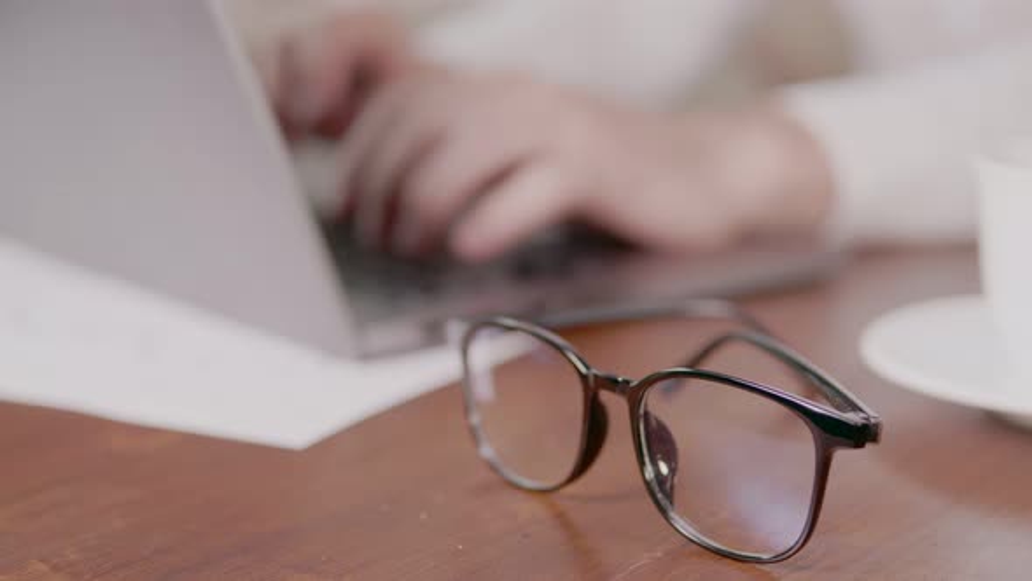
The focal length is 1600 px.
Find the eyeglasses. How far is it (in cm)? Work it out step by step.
Pixel: (676, 427)
Opposite edges: (466, 375), (875, 441)
Size in the image = sqrt((875 - 466)^2 + (441 - 375)^2) = 414 px
Actual size ≈ 11.7 cm
Depth = focal length * actual size / size in the image = 1600 * 11.7 / 414 = 45.2 cm
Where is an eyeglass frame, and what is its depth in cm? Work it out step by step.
Pixel: (593, 415)
Opposite edges: (464, 370), (880, 436)
Size in the image = sqrt((880 - 464)^2 + (436 - 370)^2) = 421 px
Actual size ≈ 11.3 cm
Depth = focal length * actual size / size in the image = 1600 * 11.3 / 421 = 42.9 cm
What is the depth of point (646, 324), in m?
0.592
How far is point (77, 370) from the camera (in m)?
0.558
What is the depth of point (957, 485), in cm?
44.3
